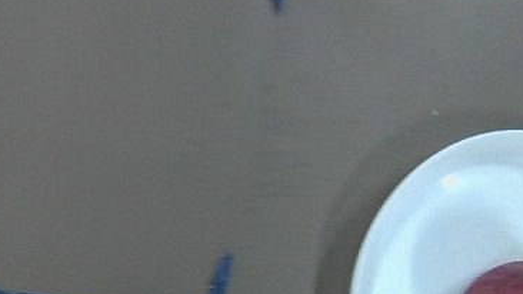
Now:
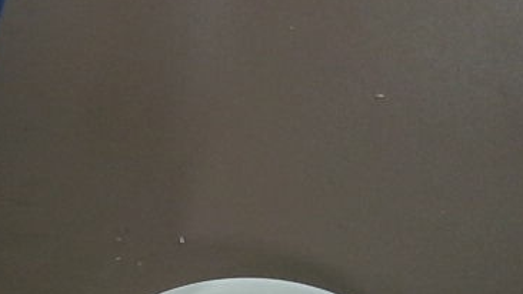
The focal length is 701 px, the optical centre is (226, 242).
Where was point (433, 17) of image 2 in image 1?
out of view
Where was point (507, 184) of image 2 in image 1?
out of view
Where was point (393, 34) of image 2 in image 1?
out of view
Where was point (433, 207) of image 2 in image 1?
out of view
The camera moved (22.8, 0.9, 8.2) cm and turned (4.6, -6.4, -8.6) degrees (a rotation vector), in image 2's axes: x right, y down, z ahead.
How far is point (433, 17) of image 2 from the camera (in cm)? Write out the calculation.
Match in image 1: out of view, so can't triangulate
Depth by eye ~ 31.0 cm
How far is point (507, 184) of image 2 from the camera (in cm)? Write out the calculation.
Match in image 1: out of view, so can't triangulate
Depth by eye ~ 30.5 cm
